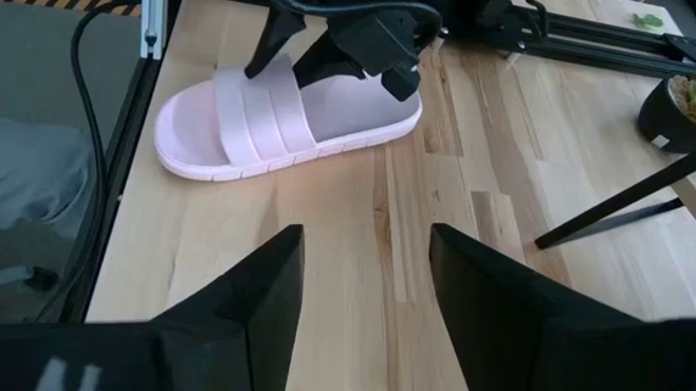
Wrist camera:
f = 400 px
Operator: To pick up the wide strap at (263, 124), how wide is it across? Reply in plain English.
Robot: For the wide strap at (263, 124), the width is 6.9 centimeters.
